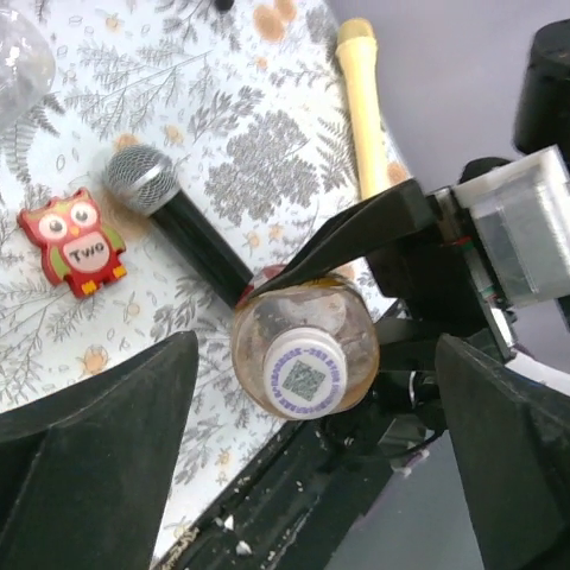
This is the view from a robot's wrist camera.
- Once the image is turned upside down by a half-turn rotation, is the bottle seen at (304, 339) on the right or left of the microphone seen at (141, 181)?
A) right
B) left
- B
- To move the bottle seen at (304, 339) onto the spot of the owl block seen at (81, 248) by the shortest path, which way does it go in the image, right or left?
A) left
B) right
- A
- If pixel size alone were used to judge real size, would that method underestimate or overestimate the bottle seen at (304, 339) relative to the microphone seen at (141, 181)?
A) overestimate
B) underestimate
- A
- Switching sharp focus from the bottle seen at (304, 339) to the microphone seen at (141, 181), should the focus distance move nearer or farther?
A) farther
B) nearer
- A
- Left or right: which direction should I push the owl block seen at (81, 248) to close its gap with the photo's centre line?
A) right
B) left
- A
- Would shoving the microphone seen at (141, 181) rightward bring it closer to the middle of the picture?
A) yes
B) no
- A
